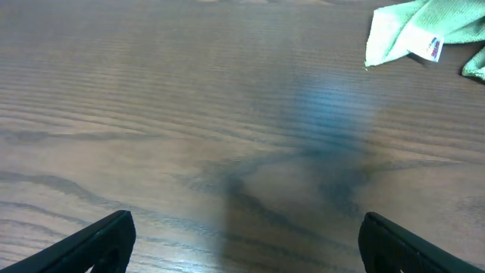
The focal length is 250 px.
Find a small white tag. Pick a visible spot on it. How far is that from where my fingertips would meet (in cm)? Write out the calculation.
Where the fingertips would meet: pixel (241, 224), depth ≈ 9.5 cm
Small white tag: pixel (423, 42), depth ≈ 23.9 cm
Forward = object depth - fingertip depth = 23.9 - 9.5 = 14.4 cm
Right of the fingertips ≈ 17.6 cm
Down from the fingertips ≈ -12.7 cm
Total distance = √(forward² + right² + down²) = √(14.4² + 17.6² + (-12.7)²) = 26.0 cm
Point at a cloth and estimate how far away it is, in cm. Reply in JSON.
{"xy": [413, 22], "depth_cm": 25.2}
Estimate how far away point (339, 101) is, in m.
0.23
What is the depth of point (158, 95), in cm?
24.8
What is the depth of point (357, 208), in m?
0.19
